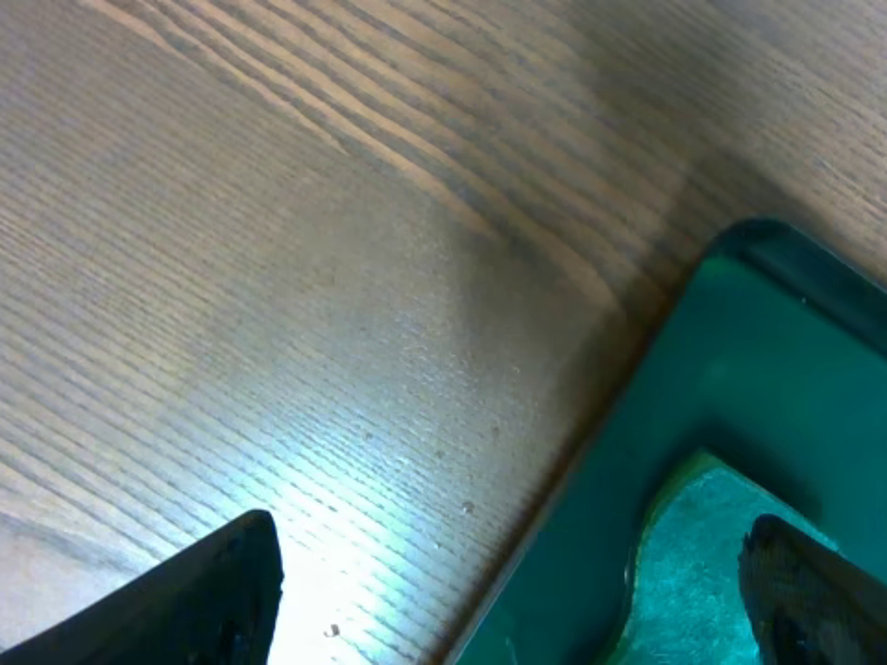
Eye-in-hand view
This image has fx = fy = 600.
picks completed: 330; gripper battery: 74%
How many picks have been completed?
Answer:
330 picks
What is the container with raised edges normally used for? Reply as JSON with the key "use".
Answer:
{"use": "holding or carrying items"}
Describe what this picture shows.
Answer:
A green tray with a teal, rough-edged item in it sits on a brown wood-grain surface, with two dark gripper fingers at the bottom of the view.
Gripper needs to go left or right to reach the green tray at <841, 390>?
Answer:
right
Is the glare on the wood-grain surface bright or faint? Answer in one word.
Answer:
Bright
